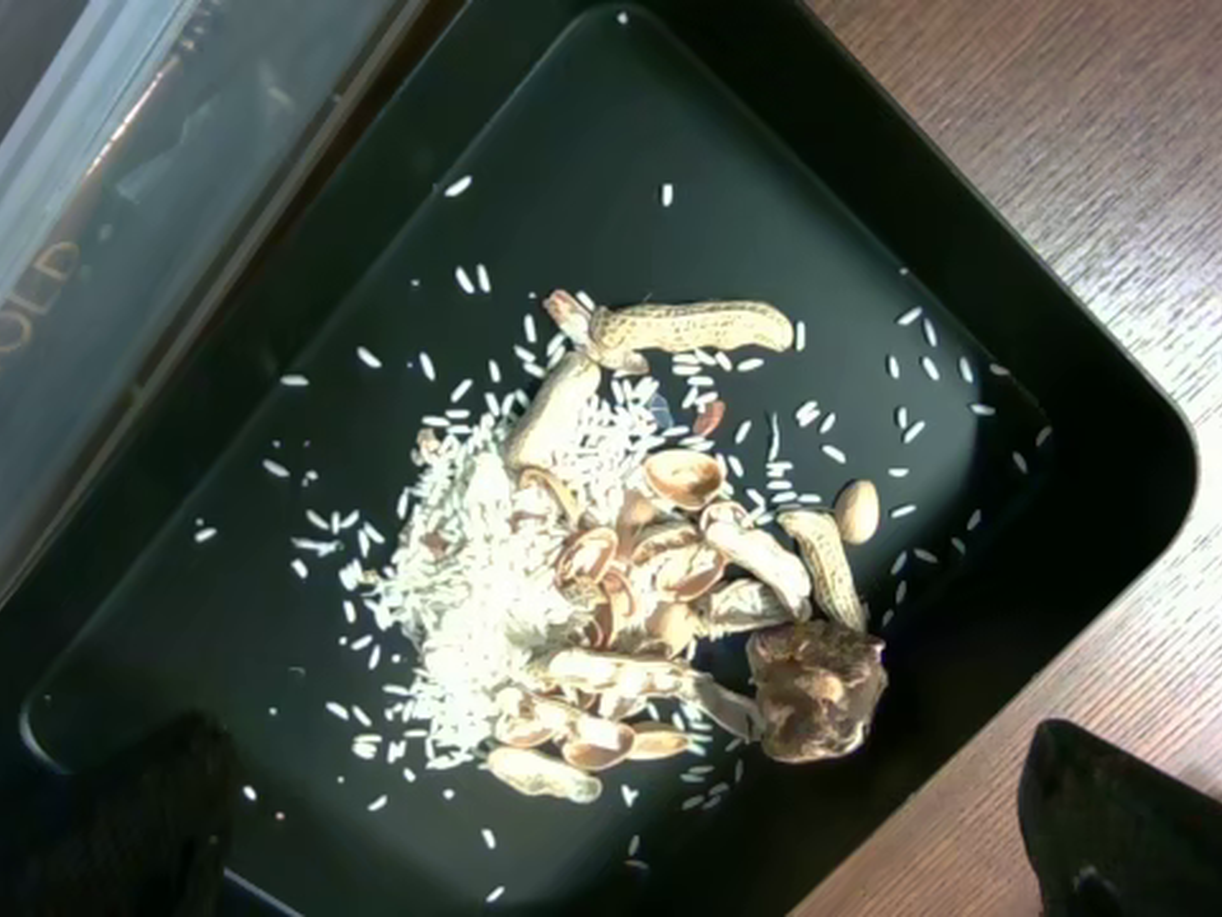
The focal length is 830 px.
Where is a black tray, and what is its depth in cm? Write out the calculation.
Location: (589, 103)
Edge pixels: (214, 334), (859, 841)
Apparent size = √((859 − 214)² + (841 − 334)²) = 820 px
True size ≈ 19.5 cm
Depth = focal length × true size / apparent size = 830 × 19.5 / 820 = 19.7 cm
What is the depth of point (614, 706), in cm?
22.2
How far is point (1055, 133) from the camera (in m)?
0.20
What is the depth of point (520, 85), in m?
0.19
